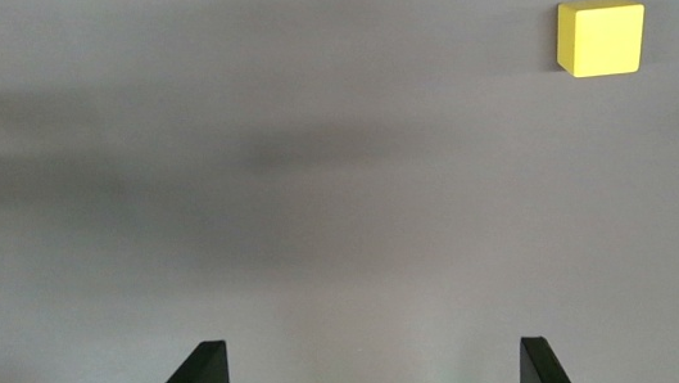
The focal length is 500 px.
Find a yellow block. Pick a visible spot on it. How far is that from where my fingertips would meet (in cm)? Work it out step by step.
Where the fingertips would meet: pixel (374, 347), depth ≈ 16.4 cm
Yellow block: pixel (600, 30), depth ≈ 36.5 cm
Forward = object depth − fingertip depth = 36.5 − 16.4 = 20.1 cm
Right of the fingertips ≈ 15.3 cm
Down from the fingertips ≈ -16.0 cm
Straight-line distance = √(forward² + right² + down²) = √(20.1² + 15.3² + (-16.0)²) = 29.9 cm
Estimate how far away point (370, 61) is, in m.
0.420
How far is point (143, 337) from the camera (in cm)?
55.1
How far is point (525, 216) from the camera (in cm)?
48.3
